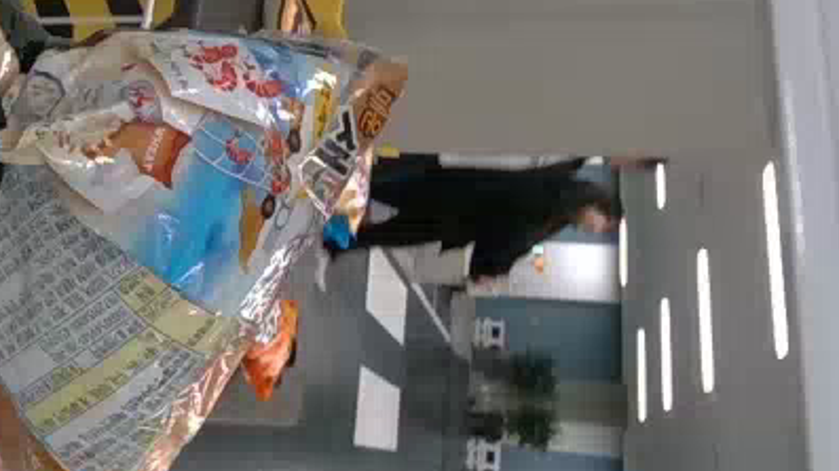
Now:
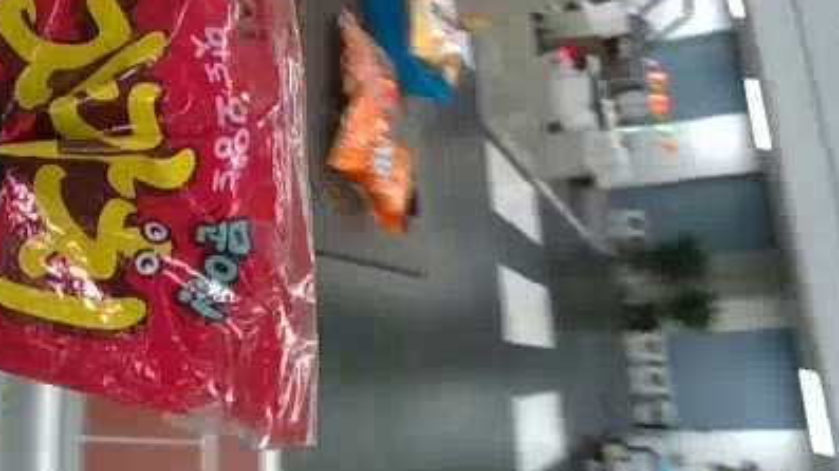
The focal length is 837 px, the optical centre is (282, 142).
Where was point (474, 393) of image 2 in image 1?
out of view
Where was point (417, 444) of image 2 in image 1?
out of view
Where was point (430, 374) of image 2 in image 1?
out of view
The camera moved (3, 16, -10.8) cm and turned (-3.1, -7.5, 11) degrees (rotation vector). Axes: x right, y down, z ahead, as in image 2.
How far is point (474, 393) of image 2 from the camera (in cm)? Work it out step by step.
Same point in image 1: out of view, so can't triangulate
Estimated depth ≈ 476.3 cm
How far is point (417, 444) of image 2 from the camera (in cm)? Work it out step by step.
Same point in image 1: out of view, so can't triangulate
Estimated depth ≈ 381.0 cm
